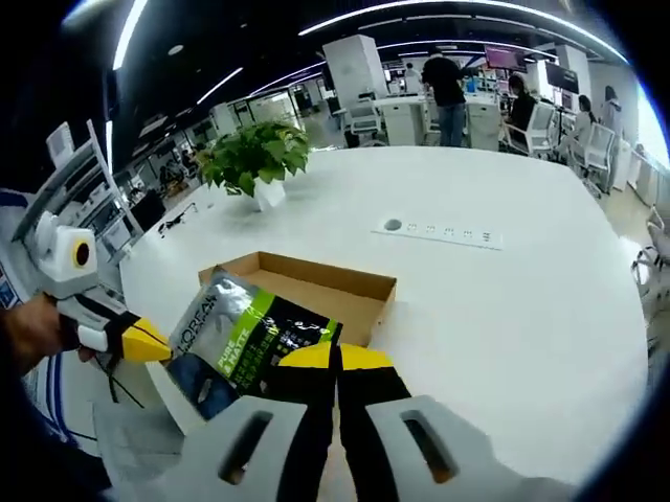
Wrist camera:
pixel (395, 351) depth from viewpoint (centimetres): 27.7
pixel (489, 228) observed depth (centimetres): 39.5
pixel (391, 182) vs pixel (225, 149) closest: pixel (225, 149)
